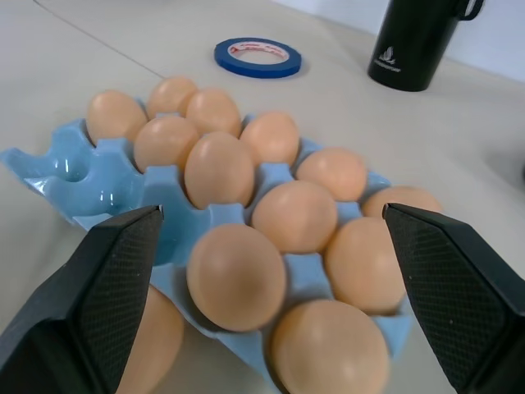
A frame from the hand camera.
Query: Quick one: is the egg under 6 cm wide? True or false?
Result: true
